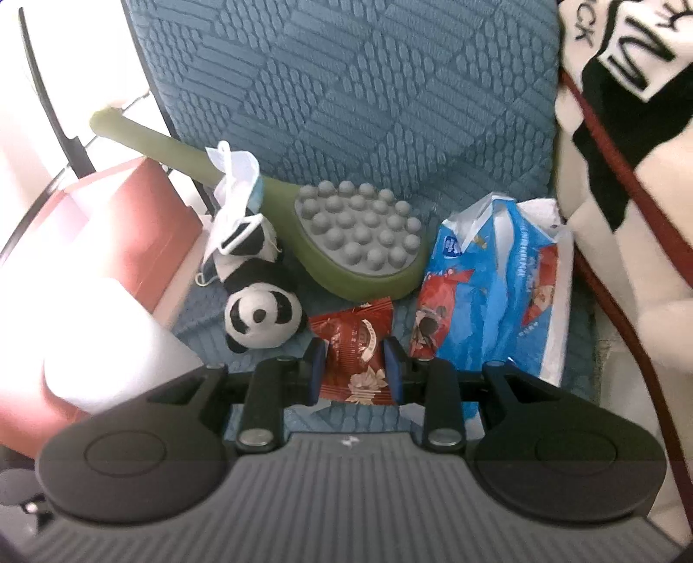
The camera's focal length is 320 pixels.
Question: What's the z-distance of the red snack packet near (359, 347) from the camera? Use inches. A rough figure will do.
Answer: 6

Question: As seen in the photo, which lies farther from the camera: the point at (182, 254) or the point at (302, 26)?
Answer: point at (182, 254)

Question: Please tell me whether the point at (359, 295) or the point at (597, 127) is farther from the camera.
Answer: point at (359, 295)

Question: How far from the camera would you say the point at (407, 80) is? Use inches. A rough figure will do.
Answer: 8

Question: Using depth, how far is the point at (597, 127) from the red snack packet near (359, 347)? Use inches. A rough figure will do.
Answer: 7

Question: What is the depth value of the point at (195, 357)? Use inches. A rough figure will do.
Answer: 9

